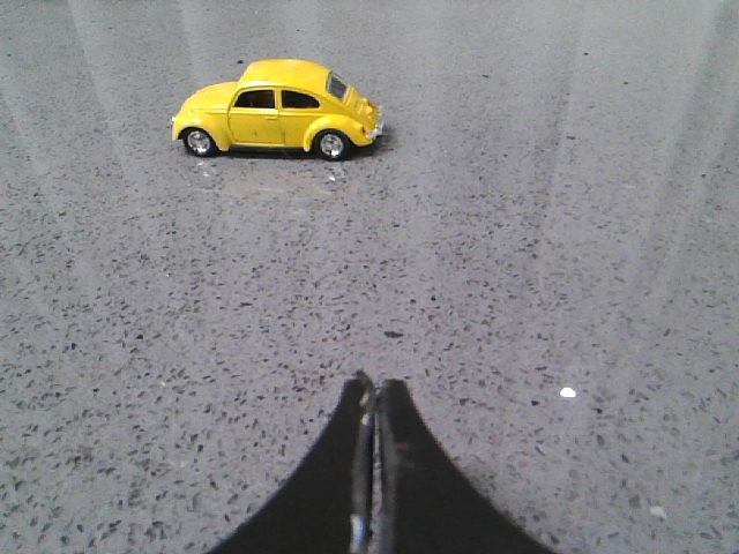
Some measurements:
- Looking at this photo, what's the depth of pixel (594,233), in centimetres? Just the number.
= 23.7
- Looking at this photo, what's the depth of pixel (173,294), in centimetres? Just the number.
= 21.1
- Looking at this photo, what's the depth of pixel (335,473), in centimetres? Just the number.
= 7.9
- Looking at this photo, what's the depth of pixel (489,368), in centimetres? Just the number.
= 17.9
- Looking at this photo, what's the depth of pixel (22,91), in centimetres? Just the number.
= 37.9
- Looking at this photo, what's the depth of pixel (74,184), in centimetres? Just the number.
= 27.9
